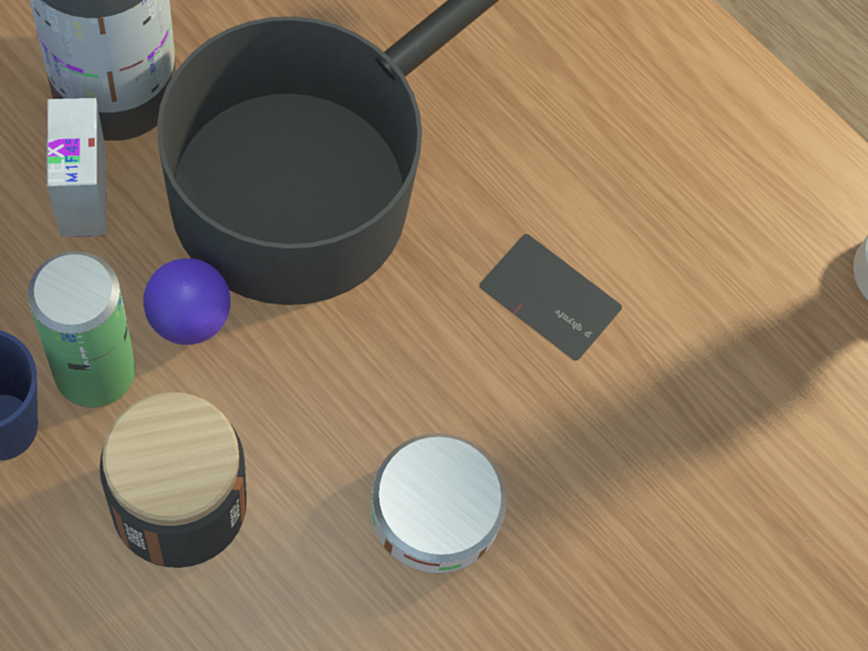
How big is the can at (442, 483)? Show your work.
Actual size ~ 8.8 cm
Opposite edges: (421, 571), (454, 436)
Size in pixels = sqrt((454 - 421)**2 + (571 - 436)**2) = 139 px
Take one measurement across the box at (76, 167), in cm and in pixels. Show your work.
Actual size ~ 9.6 cm
Opposite edges: (76, 98), (76, 236)
Size in pixels = 236 - 98 = 138 px
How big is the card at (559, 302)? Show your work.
Actual size ~ 8.5 cm
Opposite edges: (502, 258), (599, 333)
Size in pixels = sqrt((599 - 502)**2 + (333 - 258)**2) = 123 px
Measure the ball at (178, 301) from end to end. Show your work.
Actual size ~ 5.5 cm
Opposite edges: (143, 301), (230, 301)
Size in pixels = 230 - 143 = 87 px
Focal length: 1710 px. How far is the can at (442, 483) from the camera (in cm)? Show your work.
Distance = focal length * actual size / size in pixels = 1710 * 8.8 / 139 = 108.3 cm
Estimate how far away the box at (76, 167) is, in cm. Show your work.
Distance = focal length * actual size / size in pixels = 1710 * 9.6 / 138 = 119.0 cm
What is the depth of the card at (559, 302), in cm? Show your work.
Distance = focal length * actual size / size in pixels = 1710 * 8.5 / 123 = 118.2 cm
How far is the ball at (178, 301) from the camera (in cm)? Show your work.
Distance = focal length * actual size / size in pixels = 1710 * 5.5 / 87 = 108.1 cm
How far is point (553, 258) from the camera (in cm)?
118.6
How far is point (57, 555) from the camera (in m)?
1.077
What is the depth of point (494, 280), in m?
1.176
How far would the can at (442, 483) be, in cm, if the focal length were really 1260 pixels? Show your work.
Distance = focal length * actual size / size in pixels = 1260 * 8.8 / 139 = 79.8 cm
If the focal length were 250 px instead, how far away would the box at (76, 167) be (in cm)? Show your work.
Distance = focal length * actual size / size in pixels = 250 * 9.6 / 138 = 17.4 cm
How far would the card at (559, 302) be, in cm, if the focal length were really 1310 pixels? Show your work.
Distance = focal length * actual size / size in pixels = 1310 * 8.5 / 123 = 90.5 cm
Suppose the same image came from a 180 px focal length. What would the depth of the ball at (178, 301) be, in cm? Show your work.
Distance = focal length * actual size / size in pixels = 180 * 5.5 / 87 = 11.4 cm
